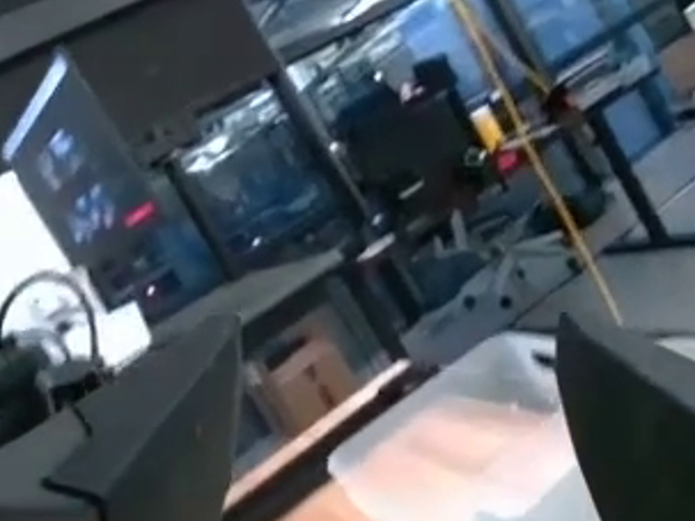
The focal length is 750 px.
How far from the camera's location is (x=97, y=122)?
136.8 cm

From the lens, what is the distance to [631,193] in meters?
3.629

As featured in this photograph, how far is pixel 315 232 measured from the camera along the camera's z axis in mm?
3727

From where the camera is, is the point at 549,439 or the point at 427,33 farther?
the point at 427,33

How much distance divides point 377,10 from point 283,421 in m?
2.216

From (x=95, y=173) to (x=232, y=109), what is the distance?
2.291 meters

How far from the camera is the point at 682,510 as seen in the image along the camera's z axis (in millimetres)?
76

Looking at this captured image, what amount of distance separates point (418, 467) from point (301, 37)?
3395mm

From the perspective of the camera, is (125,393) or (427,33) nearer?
(125,393)

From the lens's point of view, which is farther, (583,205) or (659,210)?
(583,205)

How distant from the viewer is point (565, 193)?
4580 millimetres

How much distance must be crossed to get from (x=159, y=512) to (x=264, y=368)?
3675mm

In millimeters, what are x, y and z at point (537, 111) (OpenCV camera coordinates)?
(879, -691, 3410)

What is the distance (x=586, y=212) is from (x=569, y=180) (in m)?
0.232

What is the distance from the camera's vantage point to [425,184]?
2.857 meters

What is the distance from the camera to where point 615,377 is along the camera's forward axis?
0.288 ft

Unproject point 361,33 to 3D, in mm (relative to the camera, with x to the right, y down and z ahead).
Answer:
(75, -1229, 3954)

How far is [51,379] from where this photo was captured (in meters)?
0.606

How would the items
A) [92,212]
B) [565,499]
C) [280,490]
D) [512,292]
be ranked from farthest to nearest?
1. [512,292]
2. [92,212]
3. [280,490]
4. [565,499]

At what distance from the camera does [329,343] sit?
3780mm

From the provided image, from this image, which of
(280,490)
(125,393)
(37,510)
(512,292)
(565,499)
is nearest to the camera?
(37,510)

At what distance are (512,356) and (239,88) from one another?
3174 millimetres

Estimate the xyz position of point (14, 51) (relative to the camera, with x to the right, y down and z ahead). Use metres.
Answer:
(-1.488, -0.934, 3.242)
